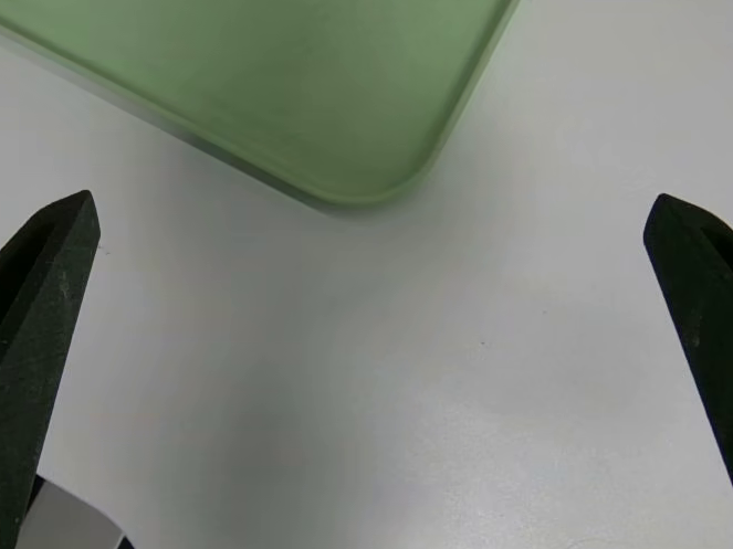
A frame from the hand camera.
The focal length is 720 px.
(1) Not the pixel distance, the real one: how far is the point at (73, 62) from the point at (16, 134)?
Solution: Best guess: 37 mm.
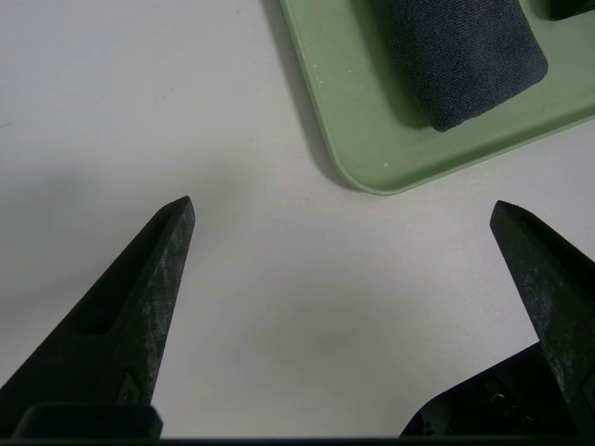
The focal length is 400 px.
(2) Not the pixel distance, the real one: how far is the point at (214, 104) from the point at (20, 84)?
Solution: Best guess: 90 mm.
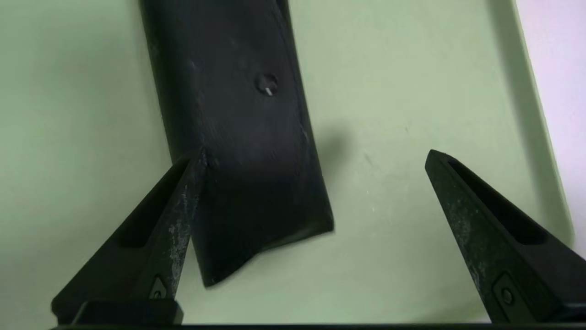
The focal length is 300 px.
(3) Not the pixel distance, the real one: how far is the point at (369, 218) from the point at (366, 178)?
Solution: Best guess: 24 mm.
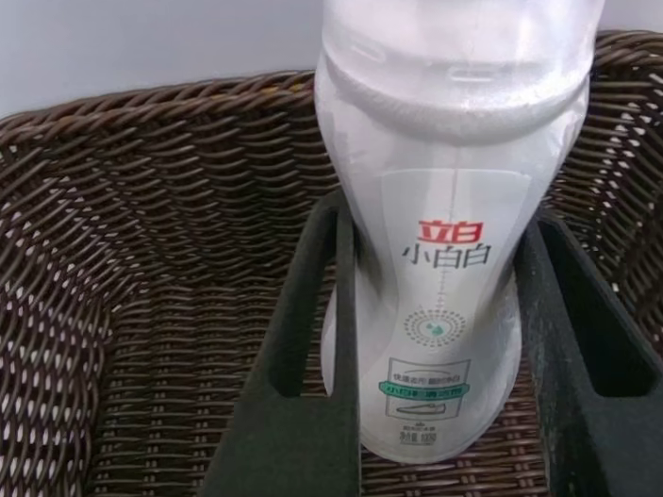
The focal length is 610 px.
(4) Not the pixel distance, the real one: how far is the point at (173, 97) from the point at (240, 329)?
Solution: Best guess: 111 mm.
